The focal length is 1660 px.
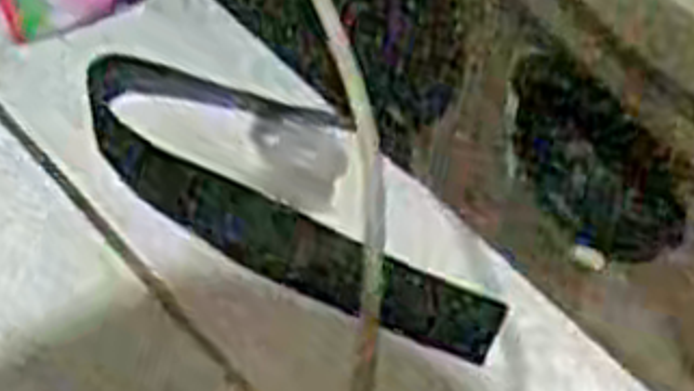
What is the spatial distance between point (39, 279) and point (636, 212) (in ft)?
0.943

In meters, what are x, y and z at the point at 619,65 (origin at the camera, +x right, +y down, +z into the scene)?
(0.093, -0.044, 0.569)

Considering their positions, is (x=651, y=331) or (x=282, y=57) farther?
(x=282, y=57)

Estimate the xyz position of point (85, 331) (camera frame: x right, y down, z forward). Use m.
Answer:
(-0.115, 0.060, 0.726)

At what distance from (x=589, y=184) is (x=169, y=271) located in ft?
0.714

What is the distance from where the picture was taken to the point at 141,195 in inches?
30.68

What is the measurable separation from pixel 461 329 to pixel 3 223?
0.230 meters

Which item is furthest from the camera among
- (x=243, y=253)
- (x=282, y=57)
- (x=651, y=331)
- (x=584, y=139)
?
(x=282, y=57)

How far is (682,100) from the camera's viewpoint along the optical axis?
1.843ft

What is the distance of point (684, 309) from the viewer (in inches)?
25.79

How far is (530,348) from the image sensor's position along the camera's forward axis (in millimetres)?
707

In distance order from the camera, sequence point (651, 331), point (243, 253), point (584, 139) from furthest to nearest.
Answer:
point (243, 253), point (651, 331), point (584, 139)

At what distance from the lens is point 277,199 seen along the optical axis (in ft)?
2.493

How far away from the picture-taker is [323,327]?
0.718 metres

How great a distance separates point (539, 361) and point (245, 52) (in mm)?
245

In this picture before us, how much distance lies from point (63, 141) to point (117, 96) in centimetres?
3.8

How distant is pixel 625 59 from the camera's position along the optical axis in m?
0.563

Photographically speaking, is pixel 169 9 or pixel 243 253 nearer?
pixel 243 253

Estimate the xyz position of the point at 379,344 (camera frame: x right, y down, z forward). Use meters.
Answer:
(0.014, 0.064, 0.715)

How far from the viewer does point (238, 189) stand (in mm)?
758

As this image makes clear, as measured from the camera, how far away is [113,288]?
744 mm

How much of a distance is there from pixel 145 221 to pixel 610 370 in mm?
227
